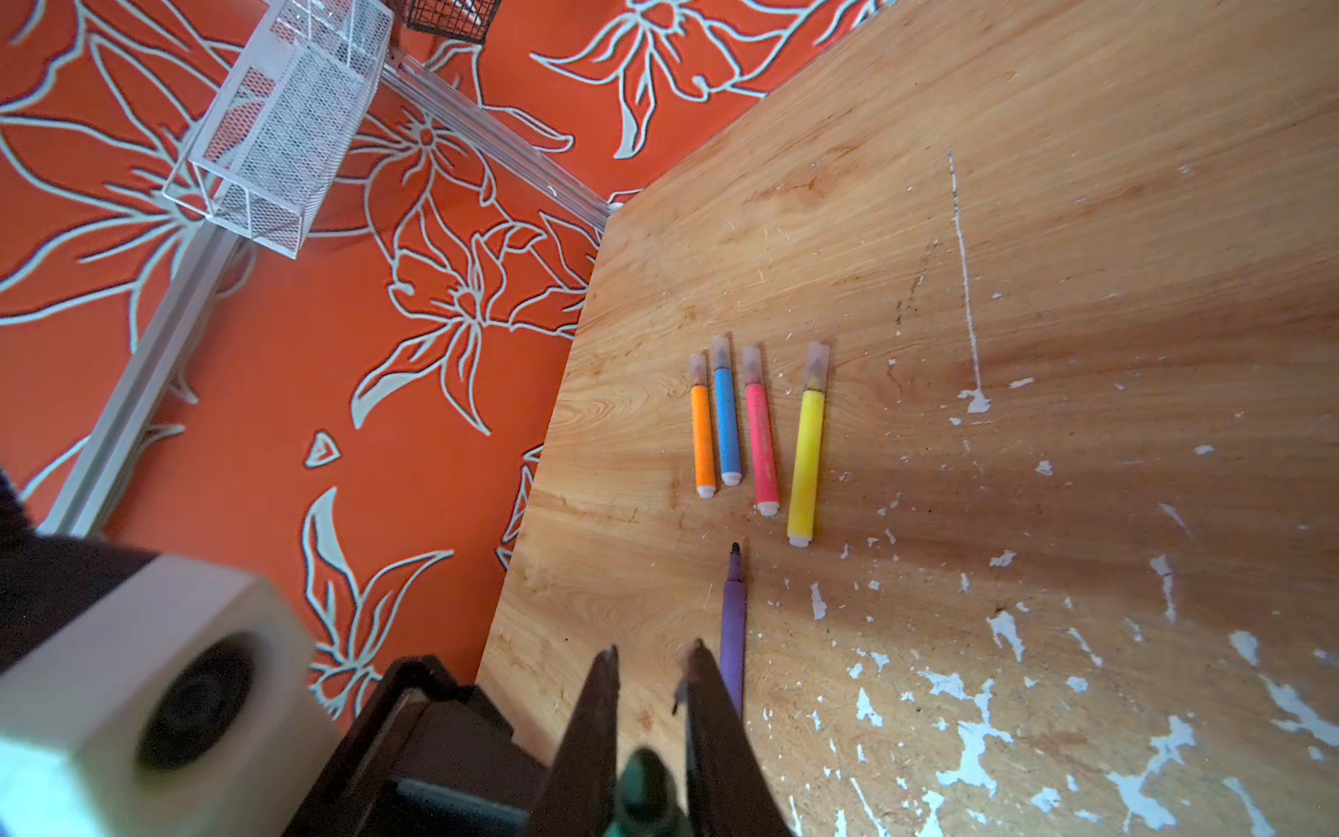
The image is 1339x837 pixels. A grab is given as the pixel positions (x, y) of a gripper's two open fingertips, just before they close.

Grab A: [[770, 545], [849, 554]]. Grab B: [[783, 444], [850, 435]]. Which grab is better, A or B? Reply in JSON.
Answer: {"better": "B", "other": "slips"}

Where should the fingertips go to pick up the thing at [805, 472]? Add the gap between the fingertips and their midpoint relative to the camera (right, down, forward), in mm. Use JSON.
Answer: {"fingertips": [[794, 443], [837, 439]], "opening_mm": 34, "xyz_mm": [110, 23, 323]}

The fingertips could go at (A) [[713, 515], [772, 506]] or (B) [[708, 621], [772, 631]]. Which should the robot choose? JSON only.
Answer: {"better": "B", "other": "misses"}

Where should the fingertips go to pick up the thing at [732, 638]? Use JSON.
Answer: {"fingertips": [[710, 605], [773, 616]]}

